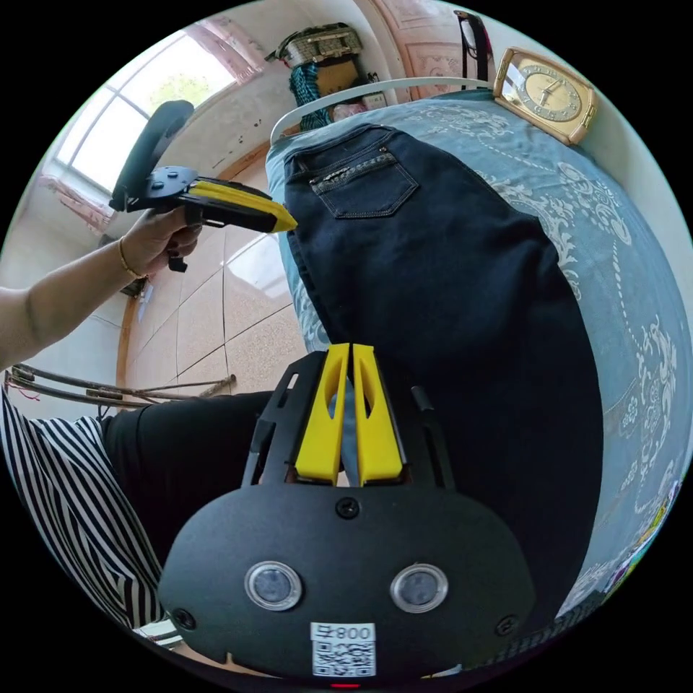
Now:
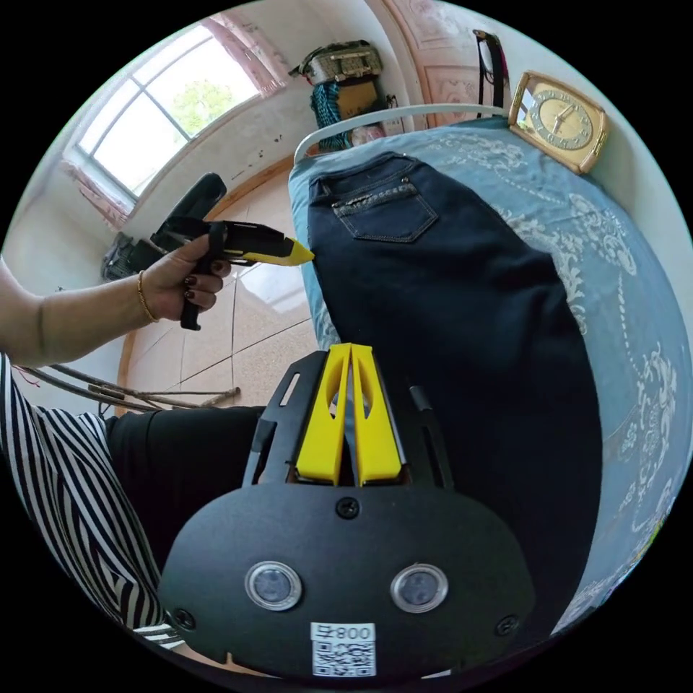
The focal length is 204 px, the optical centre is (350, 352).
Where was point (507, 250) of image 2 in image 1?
[492, 213]
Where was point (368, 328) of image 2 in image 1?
[350, 302]
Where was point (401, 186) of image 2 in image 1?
[379, 156]
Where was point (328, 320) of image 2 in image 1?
[305, 295]
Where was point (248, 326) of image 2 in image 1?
[239, 313]
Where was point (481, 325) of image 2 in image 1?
[467, 292]
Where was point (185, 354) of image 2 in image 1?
[179, 347]
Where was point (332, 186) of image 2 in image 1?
[308, 162]
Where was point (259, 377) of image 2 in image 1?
[253, 362]
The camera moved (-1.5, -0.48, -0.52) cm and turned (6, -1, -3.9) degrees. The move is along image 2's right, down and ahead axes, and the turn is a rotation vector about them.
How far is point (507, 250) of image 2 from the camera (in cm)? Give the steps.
Same point in image 1: (492, 213)
Lens distortion: too large to triangulate
Depth: about 20.6 cm
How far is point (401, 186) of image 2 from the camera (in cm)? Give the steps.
Same point in image 1: (379, 156)
Lens distortion: too large to triangulate
Depth: about 29.3 cm
